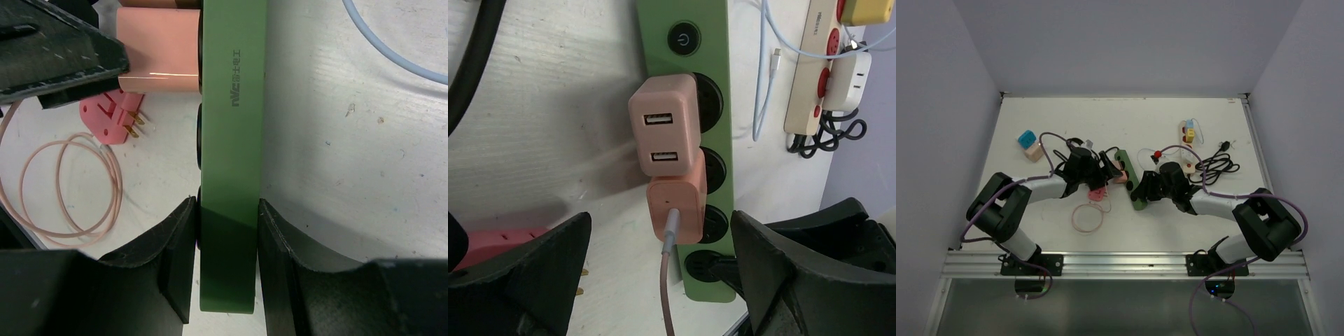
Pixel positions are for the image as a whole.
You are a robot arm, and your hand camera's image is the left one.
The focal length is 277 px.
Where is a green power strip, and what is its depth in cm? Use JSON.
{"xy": [231, 84], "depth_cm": 12.4}
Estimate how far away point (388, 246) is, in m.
0.137
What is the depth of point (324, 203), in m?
0.152
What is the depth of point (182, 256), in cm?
9.6
